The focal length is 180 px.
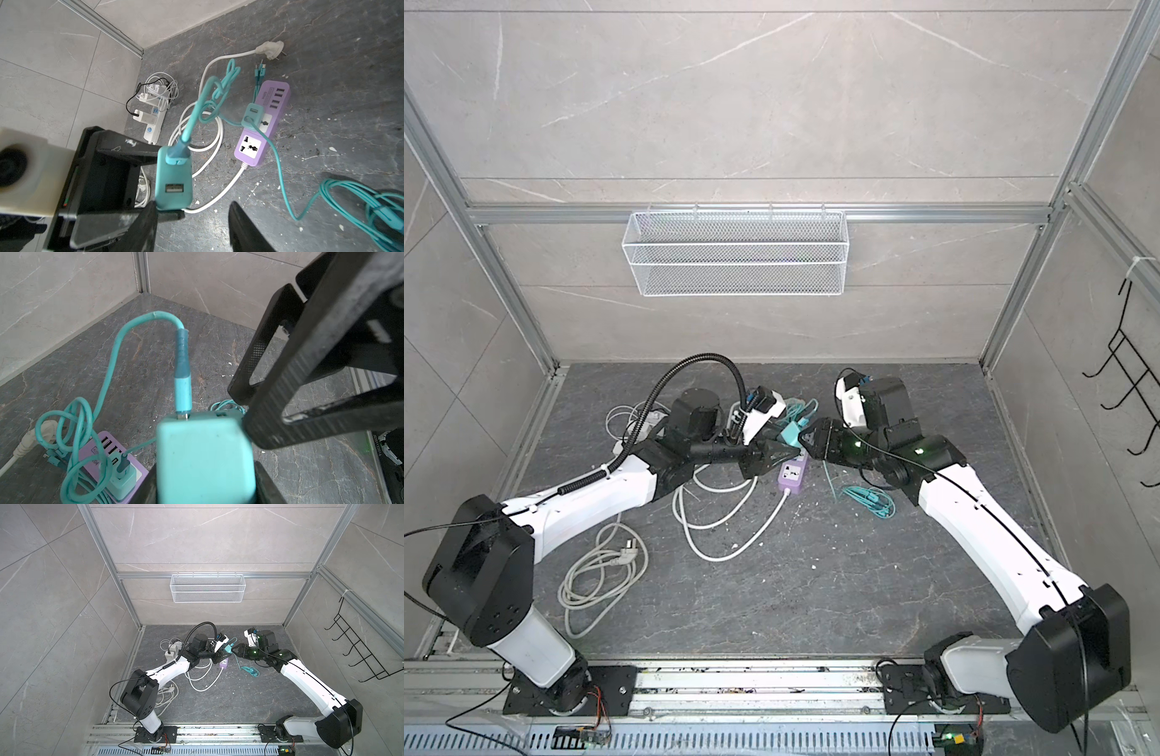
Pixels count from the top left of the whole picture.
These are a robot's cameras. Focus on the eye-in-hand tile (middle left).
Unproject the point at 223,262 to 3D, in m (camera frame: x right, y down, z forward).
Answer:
(0.068, -0.337, 0.548)

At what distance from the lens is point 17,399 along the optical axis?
1.132 ft

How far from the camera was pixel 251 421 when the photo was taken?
2.83 inches

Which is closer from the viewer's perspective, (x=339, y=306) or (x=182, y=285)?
(x=339, y=306)

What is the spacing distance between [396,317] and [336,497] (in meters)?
0.349

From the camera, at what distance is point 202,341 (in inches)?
20.19

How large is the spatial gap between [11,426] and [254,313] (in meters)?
0.648

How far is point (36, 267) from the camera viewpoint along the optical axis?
1.225 feet

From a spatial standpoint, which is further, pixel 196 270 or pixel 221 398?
pixel 196 270

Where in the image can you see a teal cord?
[182,352]

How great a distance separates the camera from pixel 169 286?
2.166 feet

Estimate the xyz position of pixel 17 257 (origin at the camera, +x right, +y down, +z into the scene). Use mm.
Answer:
(-343, -210, 343)

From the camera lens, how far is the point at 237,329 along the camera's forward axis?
56.9cm

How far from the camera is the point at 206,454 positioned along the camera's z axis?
7.5 cm

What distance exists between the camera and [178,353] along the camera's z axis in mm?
93

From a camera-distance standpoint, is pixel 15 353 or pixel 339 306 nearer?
pixel 339 306

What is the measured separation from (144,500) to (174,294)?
697 millimetres

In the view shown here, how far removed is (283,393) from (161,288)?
0.714 meters
